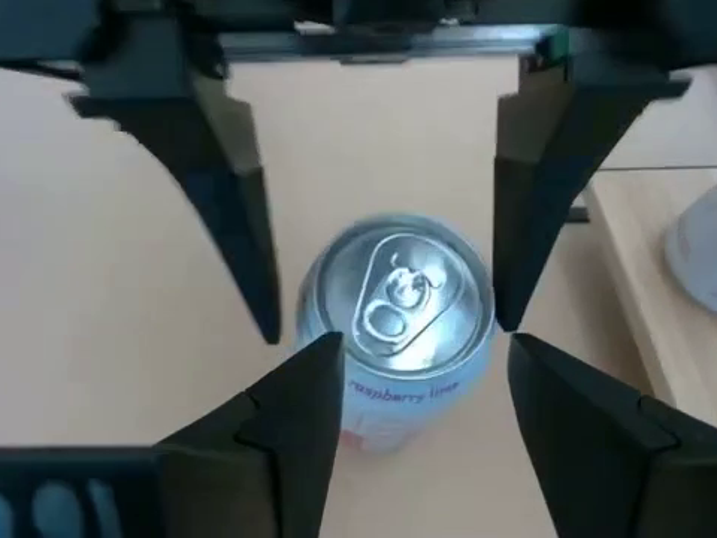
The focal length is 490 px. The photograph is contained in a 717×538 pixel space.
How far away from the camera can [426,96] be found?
351mm

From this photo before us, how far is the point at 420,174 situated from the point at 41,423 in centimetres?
24.5

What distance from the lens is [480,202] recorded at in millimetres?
307

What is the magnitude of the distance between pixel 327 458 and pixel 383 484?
151mm

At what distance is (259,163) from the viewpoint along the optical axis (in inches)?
5.55

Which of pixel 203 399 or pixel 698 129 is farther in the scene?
pixel 698 129

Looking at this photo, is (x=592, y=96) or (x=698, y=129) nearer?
(x=592, y=96)

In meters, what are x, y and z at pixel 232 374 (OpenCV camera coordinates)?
(-0.063, 0.053, 0.246)

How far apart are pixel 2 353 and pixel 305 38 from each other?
0.739ft

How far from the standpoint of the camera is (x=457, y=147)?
32.9 centimetres

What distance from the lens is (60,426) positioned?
0.23 metres

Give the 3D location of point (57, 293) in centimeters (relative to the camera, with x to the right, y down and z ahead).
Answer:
(-15.7, 1.3, 26.0)

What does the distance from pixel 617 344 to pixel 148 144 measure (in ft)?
0.84

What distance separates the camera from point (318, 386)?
3.16 inches

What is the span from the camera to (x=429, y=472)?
0.746 ft

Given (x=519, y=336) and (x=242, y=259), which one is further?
(x=242, y=259)

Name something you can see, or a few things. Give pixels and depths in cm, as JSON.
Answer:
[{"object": "can", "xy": [401, 317], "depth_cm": 14.0}]

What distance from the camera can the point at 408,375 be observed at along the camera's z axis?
0.13 metres
